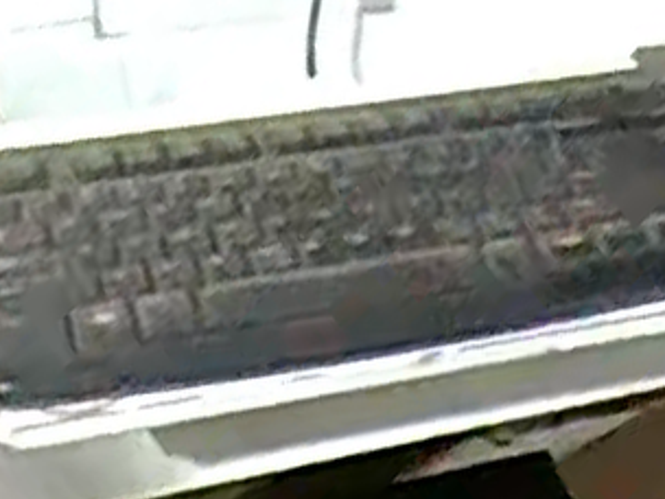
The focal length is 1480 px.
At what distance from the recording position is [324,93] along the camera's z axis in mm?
741

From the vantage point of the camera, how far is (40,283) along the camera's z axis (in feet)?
1.881

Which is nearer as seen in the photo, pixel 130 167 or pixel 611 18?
pixel 130 167

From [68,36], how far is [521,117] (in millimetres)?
221

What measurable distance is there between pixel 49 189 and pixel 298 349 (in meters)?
0.136

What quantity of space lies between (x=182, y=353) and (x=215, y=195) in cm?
8.7

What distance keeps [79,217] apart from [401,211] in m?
0.129

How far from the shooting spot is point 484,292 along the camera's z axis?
58.1 cm

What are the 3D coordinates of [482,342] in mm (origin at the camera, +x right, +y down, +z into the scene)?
(57, 35, 560)

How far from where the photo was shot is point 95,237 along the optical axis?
599 millimetres

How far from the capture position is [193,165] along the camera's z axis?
0.639m

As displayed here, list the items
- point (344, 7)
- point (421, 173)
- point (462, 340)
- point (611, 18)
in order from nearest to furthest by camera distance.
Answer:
point (462, 340) → point (421, 173) → point (344, 7) → point (611, 18)

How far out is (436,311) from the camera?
57.7 cm

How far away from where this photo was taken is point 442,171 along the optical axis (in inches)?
24.68

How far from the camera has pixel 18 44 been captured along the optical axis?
0.720m

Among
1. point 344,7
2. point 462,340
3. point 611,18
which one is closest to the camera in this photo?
point 462,340

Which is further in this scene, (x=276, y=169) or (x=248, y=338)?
(x=276, y=169)

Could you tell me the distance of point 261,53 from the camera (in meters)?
0.756

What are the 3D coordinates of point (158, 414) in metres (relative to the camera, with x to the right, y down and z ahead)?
(-0.062, 0.059, 0.537)

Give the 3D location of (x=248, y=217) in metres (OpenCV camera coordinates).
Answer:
(-0.034, -0.013, 0.608)

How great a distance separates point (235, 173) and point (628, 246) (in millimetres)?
167

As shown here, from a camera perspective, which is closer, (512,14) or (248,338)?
(248,338)

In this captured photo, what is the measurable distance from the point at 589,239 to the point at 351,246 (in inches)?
3.79
